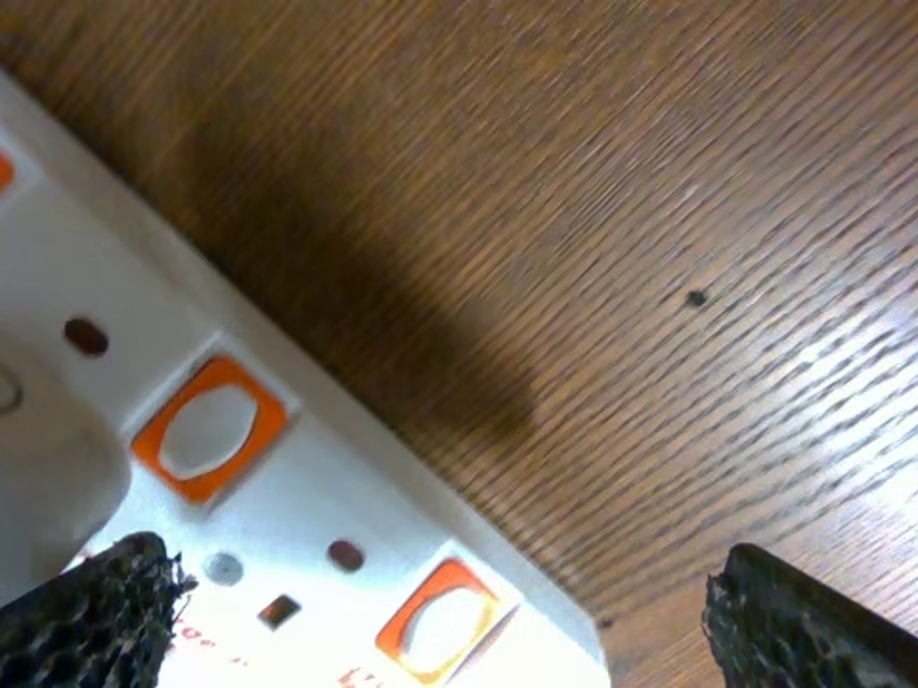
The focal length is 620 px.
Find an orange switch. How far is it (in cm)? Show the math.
Position in the image: (218, 421)
Opposite edges: (162, 479), (258, 383)
Apparent size = √((258 − 162)² + (479 − 383)²) = 136 px
Physical size ≈ 2.2 cm
Depth = focal length × physical size ÷ apparent size = 620 × 2.2 ÷ 136 = 10.0 cm
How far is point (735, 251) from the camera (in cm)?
11.8
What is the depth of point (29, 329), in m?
0.092
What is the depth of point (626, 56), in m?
0.108
